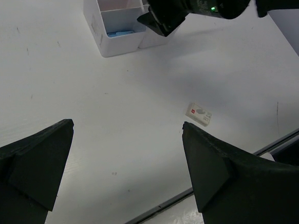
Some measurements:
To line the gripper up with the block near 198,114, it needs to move 5.9 inches to the right.
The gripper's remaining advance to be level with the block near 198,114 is 7.3 inches.
